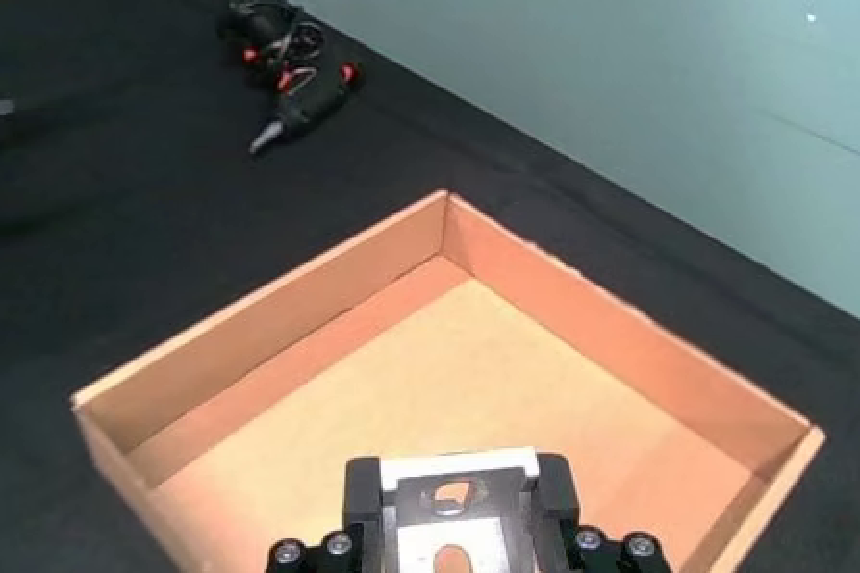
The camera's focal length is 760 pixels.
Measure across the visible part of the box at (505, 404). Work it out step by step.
Real size ~ 26.3 cm
Edge pixels: (81, 428), (761, 391)
Apparent size = sqrt((761 - 81)**2 + (428 - 391)**2) = 681 px
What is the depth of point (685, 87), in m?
0.71
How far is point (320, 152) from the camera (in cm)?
47.7
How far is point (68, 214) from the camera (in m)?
0.41
